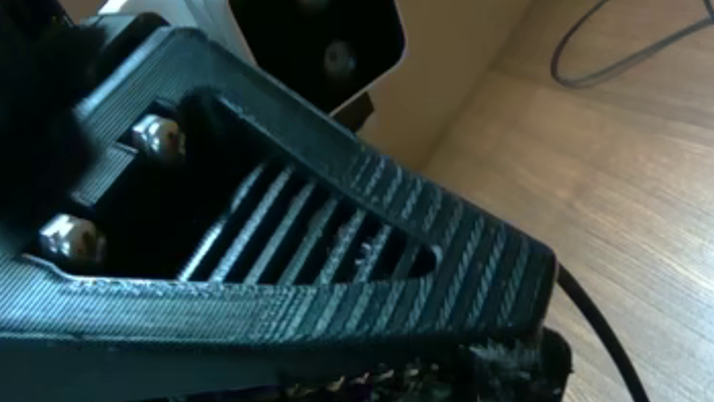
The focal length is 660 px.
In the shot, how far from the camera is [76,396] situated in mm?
93

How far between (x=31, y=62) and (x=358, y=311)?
0.235 ft

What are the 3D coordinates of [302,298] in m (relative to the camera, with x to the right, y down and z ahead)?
(-0.007, 0.013, 0.086)

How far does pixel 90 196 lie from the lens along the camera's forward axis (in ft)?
0.330

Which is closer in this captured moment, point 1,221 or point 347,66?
point 1,221

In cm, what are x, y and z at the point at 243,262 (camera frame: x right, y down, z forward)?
(-1.6, 0.9, 9.7)

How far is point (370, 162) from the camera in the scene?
0.332ft

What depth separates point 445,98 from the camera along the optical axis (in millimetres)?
840

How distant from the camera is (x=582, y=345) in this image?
1.765 ft

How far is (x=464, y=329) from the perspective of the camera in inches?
3.22

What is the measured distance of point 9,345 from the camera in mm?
87

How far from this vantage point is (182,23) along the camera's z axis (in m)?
0.164

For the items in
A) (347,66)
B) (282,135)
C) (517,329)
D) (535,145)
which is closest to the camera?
(517,329)

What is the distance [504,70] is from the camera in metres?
0.807

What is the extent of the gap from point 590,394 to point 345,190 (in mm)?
482

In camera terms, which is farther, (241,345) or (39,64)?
(39,64)

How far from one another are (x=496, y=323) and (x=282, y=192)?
4.0 centimetres

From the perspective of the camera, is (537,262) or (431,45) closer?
(537,262)

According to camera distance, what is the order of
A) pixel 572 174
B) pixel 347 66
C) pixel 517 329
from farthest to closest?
1. pixel 572 174
2. pixel 347 66
3. pixel 517 329

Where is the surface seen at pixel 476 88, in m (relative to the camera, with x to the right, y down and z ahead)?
(0.154, -0.141, 0.842)

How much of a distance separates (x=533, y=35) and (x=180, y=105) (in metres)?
0.746

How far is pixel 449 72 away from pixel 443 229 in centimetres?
76.2

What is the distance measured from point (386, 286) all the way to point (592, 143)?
1.966ft
